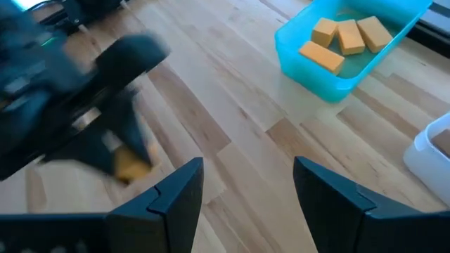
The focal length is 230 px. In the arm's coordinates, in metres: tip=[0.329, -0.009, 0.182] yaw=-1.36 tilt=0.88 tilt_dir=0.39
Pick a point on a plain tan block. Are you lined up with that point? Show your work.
Plain tan block: pixel (314, 52)
Spot straight below the gripper: (271, 217)
Offset right in the picture: about 0.084 m
Offset up in the picture: about 0.221 m
Picture right, in the arm's axes = (cos(yaw), sin(yaw)) = (cos(-1.36), sin(-1.36)) = (0.209, -0.978)
Picture up, in the arm's axes = (-sin(yaw), cos(yaw)) = (0.978, 0.209)
Move = offset right * picture right + offset up * picture up = 0.084 * (0.209, -0.978) + 0.221 * (0.978, 0.209) = (0.234, -0.036) m
Target = tip + move = (0.329, -0.009) + (0.234, -0.036) = (0.563, -0.045) m
Length of the move = sqrt(0.234^2 + (-0.036)^2) = 0.237 m
Lined up (within 0.02 m)? 0.237 >= 0.02, so no
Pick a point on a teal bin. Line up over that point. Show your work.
Teal bin: pixel (399, 13)
Spot straight below the gripper: (271, 217)
Offset right in the picture: about 0.220 m
Offset up in the picture: about 0.282 m
Picture right, in the arm's axes = (cos(yaw), sin(yaw)) = (cos(-1.36), sin(-1.36)) = (0.209, -0.978)
Picture up, in the arm's axes = (-sin(yaw), cos(yaw)) = (0.978, 0.209)
Move = offset right * picture right + offset up * picture up = 0.220 * (0.209, -0.978) + 0.282 * (0.978, 0.209) = (0.322, -0.156) m
Target = tip + move = (0.329, -0.009) + (0.322, -0.156) = (0.651, -0.165) m
Length of the move = sqrt(0.322^2 + (-0.156)^2) = 0.358 m
Lined up before moving (within 0.02 m)? 0.358 >= 0.02, so no
